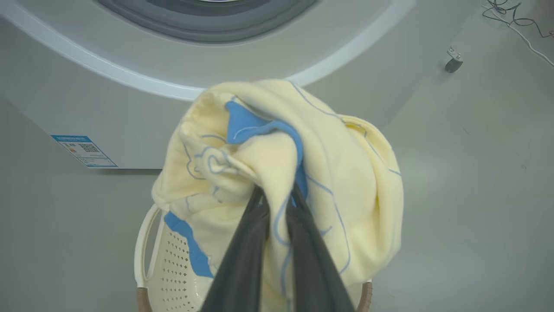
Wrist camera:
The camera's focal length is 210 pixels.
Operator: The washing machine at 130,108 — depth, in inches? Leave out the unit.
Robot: 11.9
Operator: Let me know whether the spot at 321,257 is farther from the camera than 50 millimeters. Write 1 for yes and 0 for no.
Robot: 1
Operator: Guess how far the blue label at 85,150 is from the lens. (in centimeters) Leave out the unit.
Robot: 38.1
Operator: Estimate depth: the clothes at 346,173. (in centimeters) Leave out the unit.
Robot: 11.8
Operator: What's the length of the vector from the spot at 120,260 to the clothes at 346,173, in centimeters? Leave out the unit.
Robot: 45.4
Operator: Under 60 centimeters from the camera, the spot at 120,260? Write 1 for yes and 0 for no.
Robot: 1
